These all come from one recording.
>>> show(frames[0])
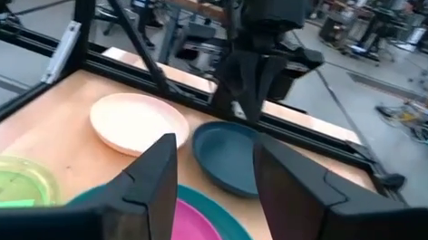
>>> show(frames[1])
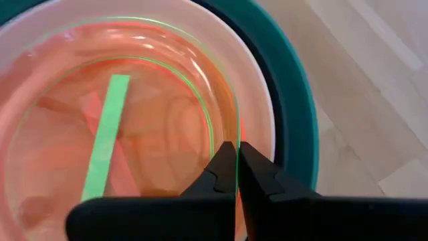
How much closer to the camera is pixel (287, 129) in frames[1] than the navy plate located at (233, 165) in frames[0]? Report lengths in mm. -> 447 mm
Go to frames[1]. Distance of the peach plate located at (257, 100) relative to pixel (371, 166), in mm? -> 102 mm
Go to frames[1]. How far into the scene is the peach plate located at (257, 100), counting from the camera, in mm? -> 124 mm
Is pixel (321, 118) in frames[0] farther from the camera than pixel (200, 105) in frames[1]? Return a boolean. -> True
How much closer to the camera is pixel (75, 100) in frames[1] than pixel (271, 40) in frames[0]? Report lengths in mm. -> 211 mm
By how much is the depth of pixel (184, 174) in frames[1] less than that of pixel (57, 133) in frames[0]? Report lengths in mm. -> 344 mm
